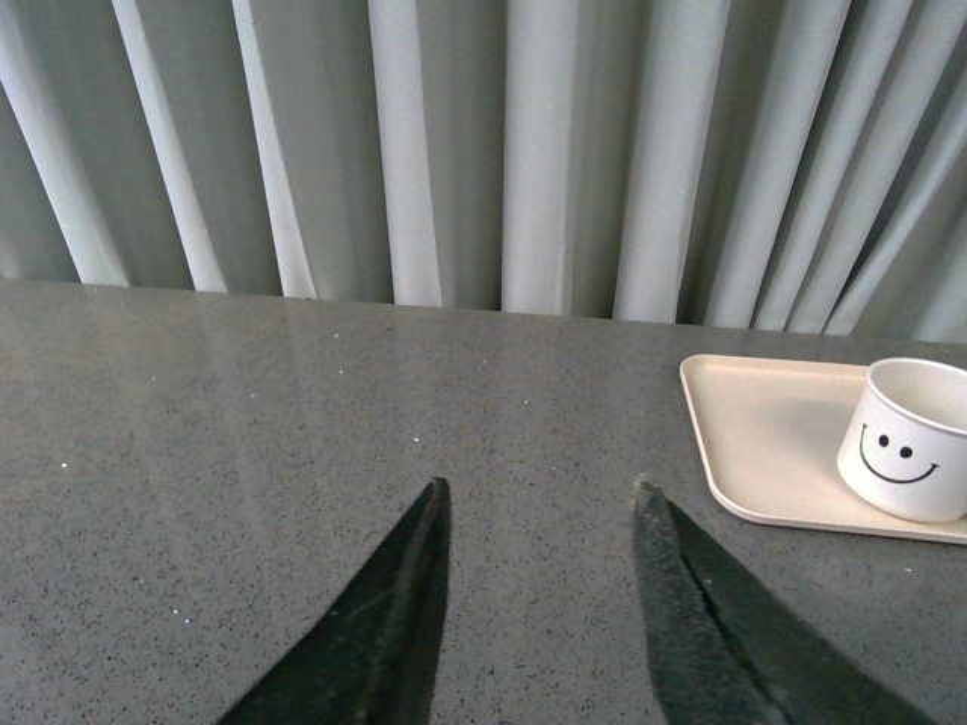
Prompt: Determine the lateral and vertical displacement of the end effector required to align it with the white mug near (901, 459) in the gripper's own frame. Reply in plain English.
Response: The in-plane displacement from the gripper axis to the white mug near (901, 459) amounts to 0.277m to the right and 0.186m down.

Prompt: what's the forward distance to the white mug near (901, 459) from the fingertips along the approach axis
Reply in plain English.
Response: Counting only the direction the gripper points, the white mug near (901, 459) is ahead of the jaw tips by 0.244m.

